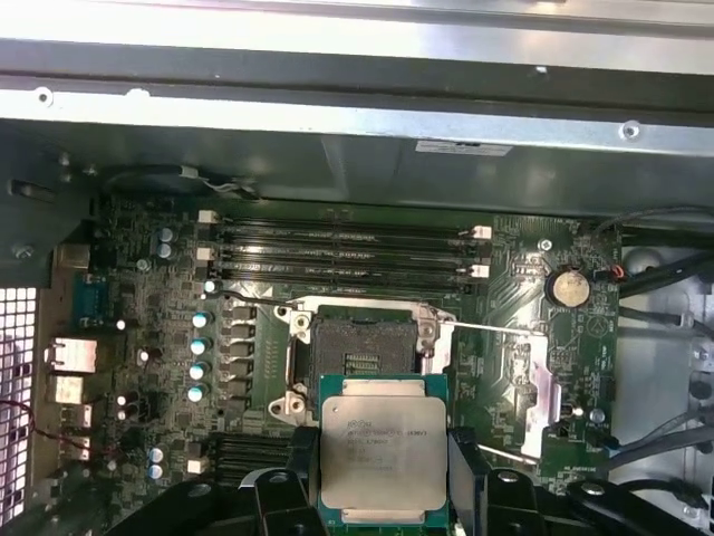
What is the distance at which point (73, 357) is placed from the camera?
22.5cm

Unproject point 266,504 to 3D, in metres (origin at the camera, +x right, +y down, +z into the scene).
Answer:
(-0.019, 0.051, 0.097)

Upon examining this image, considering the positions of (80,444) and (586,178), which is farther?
(80,444)

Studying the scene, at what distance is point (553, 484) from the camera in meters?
0.248

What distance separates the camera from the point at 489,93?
0.332ft

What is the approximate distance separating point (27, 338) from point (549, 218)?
0.279m

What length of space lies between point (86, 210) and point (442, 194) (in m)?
0.173

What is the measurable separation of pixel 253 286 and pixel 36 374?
11.5 cm

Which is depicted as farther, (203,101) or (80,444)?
(80,444)

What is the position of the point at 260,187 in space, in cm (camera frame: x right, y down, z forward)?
(-5.2, -4.8, 24.6)

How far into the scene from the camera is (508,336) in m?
0.249

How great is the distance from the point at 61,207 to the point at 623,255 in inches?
11.85

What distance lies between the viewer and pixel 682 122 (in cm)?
10.2

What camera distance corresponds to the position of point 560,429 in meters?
0.243

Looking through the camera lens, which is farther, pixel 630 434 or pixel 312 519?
pixel 630 434

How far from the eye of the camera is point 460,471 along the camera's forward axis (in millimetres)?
133

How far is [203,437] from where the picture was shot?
25.2 centimetres

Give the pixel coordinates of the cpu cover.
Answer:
(536, 386)
